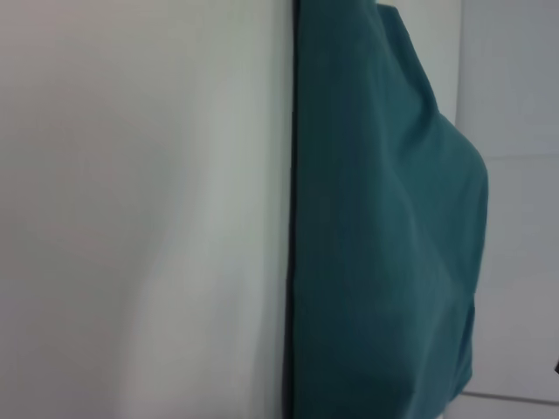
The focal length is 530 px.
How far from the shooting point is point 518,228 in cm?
81.5

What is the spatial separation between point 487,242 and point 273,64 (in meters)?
0.707

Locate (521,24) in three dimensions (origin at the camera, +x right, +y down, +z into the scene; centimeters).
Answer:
(44.2, -33.7, 96.0)

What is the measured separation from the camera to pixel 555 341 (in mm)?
713

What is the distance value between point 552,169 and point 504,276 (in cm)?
19.3

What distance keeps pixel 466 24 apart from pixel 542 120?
252 mm

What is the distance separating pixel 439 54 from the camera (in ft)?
2.292

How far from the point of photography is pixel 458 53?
97.1 cm

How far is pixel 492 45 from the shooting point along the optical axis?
96.7 centimetres

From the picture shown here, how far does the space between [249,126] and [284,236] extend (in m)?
0.051

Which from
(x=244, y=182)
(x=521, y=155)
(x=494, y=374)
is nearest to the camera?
(x=244, y=182)

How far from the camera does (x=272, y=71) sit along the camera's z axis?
7.91 inches

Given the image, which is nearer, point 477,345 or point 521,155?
point 477,345

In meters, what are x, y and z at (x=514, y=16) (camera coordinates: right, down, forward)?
(0.435, -0.358, 0.973)

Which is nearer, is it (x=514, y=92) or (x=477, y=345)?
(x=477, y=345)

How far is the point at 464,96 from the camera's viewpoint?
951mm

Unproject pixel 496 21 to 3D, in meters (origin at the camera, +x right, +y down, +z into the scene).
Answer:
(0.408, -0.352, 0.983)

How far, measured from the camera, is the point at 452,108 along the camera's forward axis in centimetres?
87.4

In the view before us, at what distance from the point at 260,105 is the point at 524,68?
0.879m

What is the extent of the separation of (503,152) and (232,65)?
810mm

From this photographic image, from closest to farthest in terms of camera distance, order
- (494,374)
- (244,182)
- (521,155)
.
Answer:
(244,182) < (494,374) < (521,155)

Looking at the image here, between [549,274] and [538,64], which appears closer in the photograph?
[549,274]

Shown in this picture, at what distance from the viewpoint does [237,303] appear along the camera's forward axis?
0.575ft
